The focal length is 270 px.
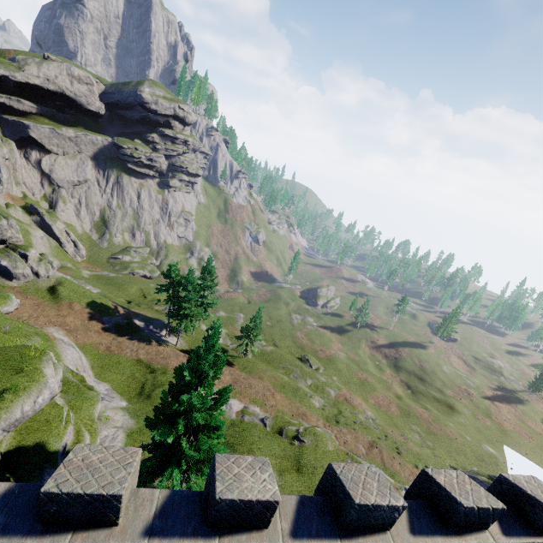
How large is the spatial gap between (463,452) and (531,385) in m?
40.7

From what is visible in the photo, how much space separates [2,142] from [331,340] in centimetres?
8464

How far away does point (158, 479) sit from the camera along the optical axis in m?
19.6

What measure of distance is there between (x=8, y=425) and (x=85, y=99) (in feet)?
241

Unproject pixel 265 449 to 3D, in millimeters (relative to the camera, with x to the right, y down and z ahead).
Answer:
(-542, 16826, 25834)

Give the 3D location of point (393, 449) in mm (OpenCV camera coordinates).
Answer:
(17190, 25108, 38616)

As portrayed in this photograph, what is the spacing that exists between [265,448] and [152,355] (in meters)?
19.9

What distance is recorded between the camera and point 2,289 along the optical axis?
3368 centimetres

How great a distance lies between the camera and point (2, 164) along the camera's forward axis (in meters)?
51.6

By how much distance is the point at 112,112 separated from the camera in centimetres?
7089

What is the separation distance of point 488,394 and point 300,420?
6263cm

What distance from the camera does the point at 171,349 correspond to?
3949 cm

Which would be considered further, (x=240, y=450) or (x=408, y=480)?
(x=408, y=480)

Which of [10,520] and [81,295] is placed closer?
[10,520]

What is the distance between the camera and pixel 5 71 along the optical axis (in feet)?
177

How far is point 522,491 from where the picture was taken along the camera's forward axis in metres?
7.82

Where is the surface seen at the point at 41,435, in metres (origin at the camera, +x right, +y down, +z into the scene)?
(-13.62, 9.72, 16.13)

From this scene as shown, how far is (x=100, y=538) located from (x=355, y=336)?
78.8 metres

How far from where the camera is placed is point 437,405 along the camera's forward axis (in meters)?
59.7

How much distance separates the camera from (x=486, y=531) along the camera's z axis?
709cm

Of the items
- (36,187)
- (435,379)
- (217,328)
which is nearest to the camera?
(217,328)

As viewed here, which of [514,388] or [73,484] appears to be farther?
[514,388]

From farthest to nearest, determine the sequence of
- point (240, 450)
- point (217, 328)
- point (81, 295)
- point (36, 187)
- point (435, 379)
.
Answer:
point (435, 379) > point (36, 187) > point (81, 295) > point (240, 450) > point (217, 328)
